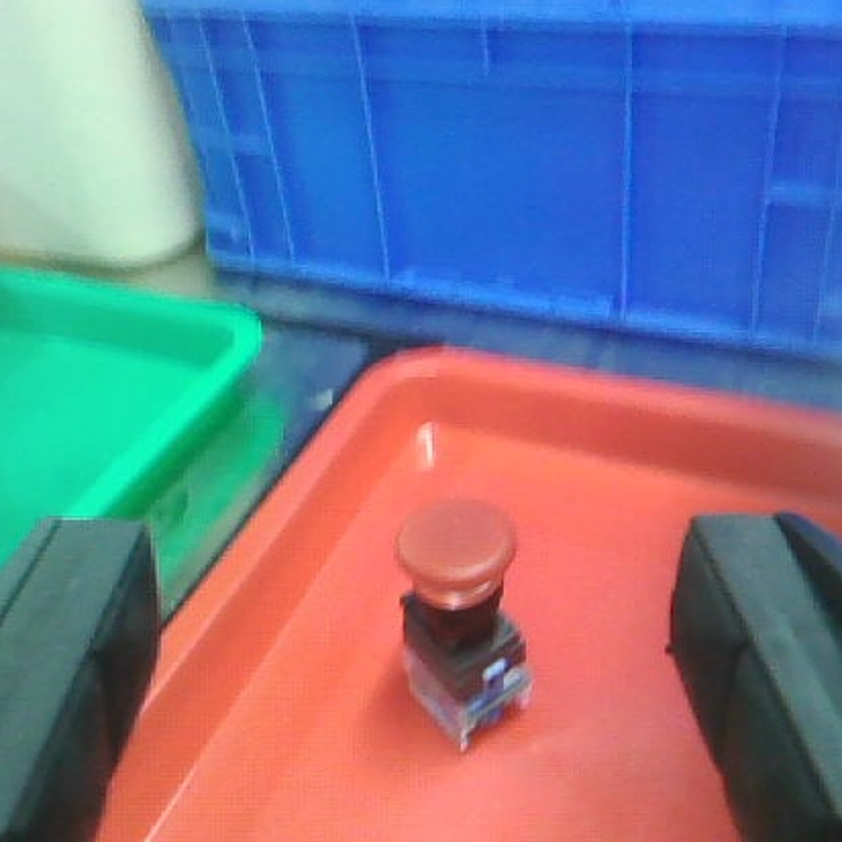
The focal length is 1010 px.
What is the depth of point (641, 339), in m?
0.52
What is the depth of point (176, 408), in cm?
46.2
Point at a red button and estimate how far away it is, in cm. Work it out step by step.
Position in the image: (459, 622)
Edge pixels: (449, 501), (474, 732)
Apparent size = √((474 - 449)² + (732 - 501)²) = 232 px
True size ≈ 7.8 cm
Distance = focal length × true size / apparent size = 1010 × 7.8 / 232 = 34.0 cm
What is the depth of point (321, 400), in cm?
50.9
